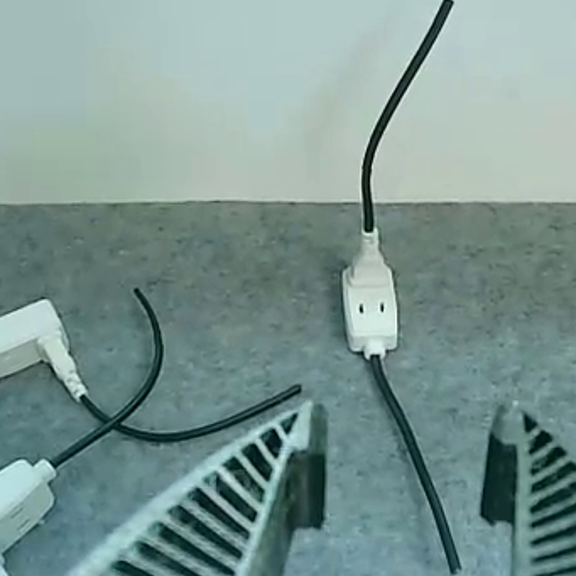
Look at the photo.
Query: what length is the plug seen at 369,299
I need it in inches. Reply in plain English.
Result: 2.9 inches end to end.
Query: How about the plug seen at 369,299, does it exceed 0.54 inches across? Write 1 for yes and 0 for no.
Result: 1
